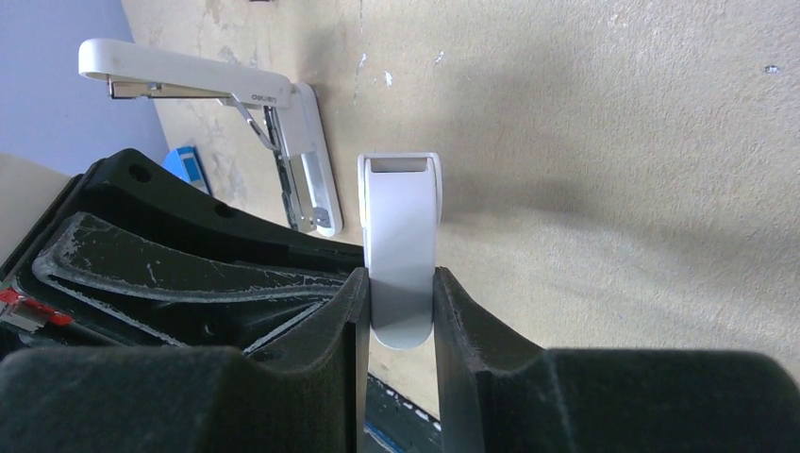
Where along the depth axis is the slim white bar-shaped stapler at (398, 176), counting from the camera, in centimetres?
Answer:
About 12.8 centimetres from the camera.
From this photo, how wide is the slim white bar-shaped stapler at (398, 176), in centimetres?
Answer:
Maybe 2.2 centimetres.
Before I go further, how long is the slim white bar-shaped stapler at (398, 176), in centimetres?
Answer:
Maybe 6.6 centimetres.
